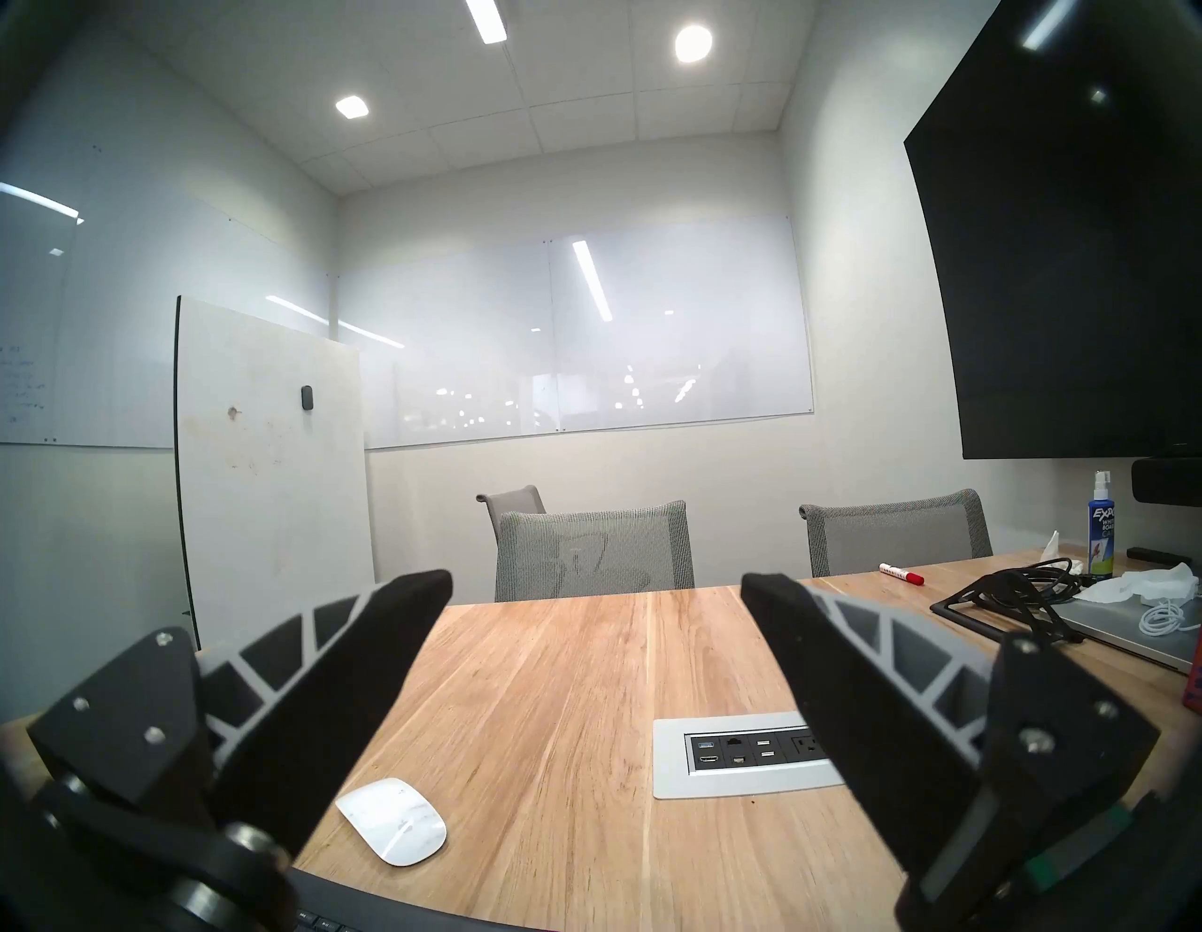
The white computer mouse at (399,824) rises 1.9 cm from the work surface.
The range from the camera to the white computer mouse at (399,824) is 28.7 cm.
